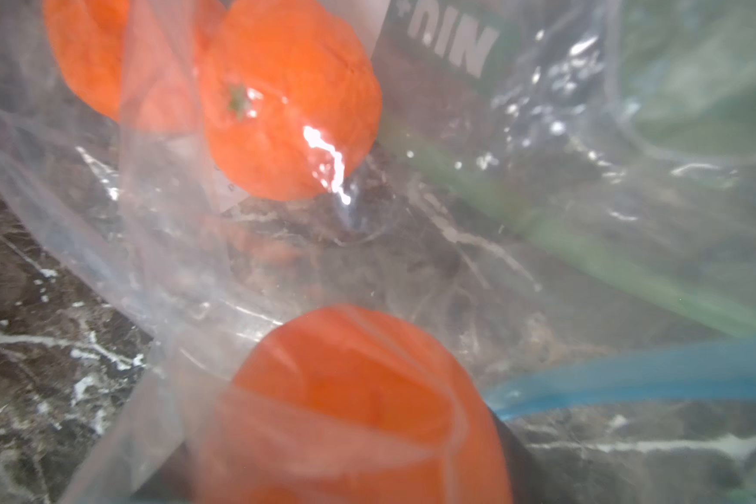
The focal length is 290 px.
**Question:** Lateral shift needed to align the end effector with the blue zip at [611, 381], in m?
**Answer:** right by 0.135

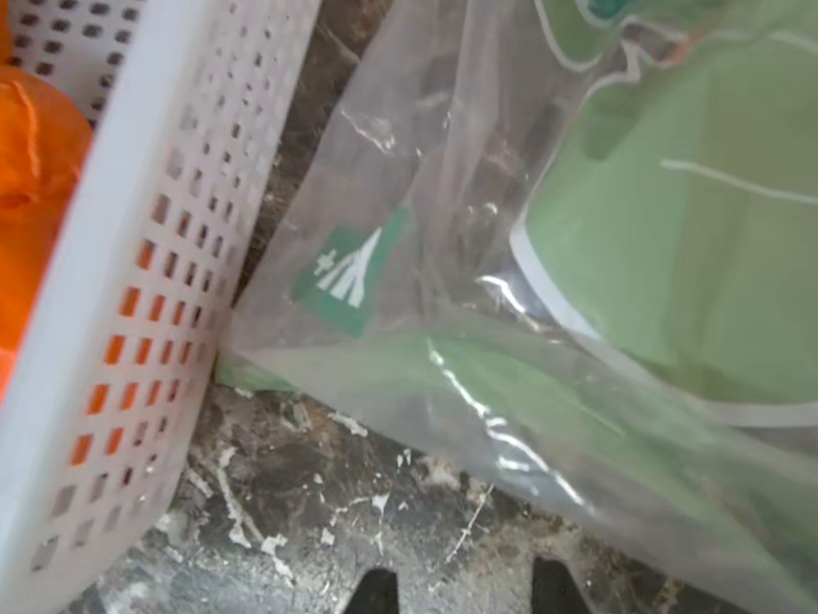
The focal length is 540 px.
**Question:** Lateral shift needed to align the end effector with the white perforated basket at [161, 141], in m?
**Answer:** left by 0.060

